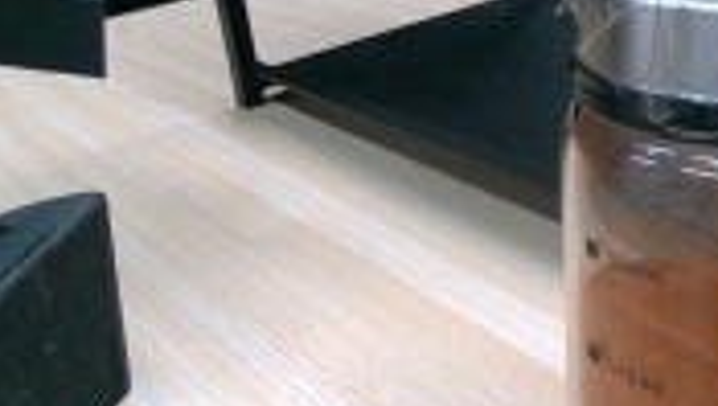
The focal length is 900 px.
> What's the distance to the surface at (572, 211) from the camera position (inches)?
about 6.8 in
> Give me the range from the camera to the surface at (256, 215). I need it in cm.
about 34.2 cm
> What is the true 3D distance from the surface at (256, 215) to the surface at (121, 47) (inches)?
about 10.8 in
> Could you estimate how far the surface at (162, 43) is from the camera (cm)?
about 57.0 cm
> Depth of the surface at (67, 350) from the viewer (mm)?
about 86 mm
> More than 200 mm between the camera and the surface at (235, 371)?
yes
